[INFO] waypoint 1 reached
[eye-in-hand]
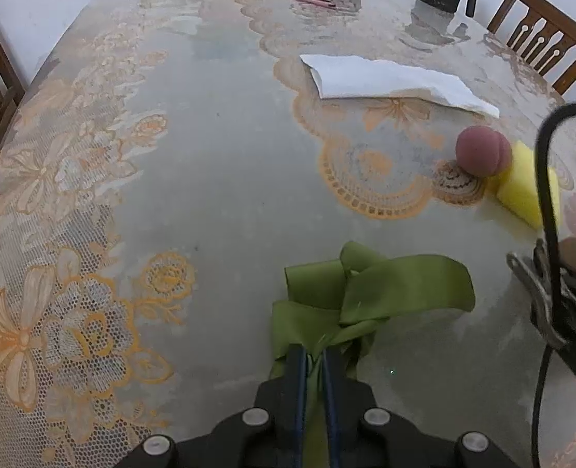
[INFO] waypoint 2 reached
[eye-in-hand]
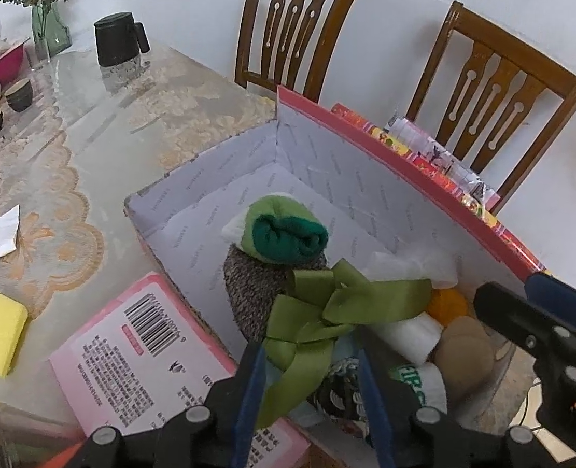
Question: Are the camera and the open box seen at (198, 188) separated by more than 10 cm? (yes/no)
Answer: yes

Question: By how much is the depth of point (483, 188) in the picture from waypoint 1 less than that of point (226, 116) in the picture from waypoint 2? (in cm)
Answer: 19 cm

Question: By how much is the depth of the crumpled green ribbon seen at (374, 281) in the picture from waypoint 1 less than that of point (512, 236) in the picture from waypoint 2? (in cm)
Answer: 53 cm

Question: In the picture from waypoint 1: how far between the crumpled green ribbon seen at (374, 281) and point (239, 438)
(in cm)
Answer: 8 cm

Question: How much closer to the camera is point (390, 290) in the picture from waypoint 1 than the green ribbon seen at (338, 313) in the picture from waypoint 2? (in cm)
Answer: 5 cm

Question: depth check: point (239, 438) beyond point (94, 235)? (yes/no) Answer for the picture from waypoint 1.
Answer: no

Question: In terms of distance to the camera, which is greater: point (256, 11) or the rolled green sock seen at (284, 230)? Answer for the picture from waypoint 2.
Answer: point (256, 11)

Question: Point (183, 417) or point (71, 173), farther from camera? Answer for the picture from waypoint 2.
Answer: point (71, 173)

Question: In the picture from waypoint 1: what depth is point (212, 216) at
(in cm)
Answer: 17 cm

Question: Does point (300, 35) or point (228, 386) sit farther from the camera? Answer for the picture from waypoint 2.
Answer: point (300, 35)

